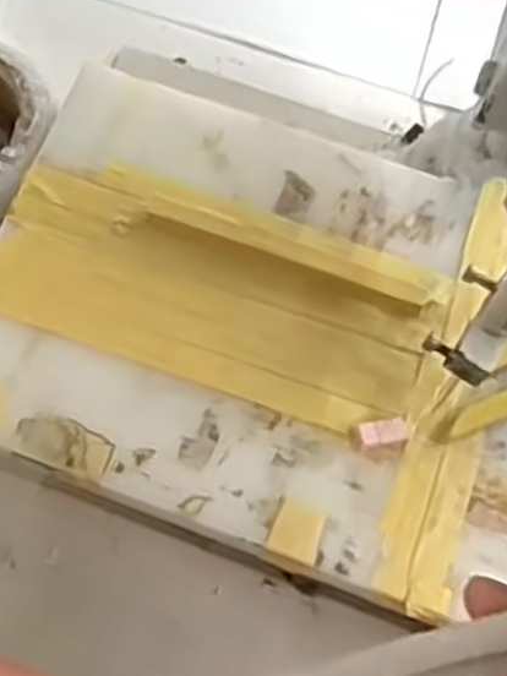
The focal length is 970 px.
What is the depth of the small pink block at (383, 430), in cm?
41.3
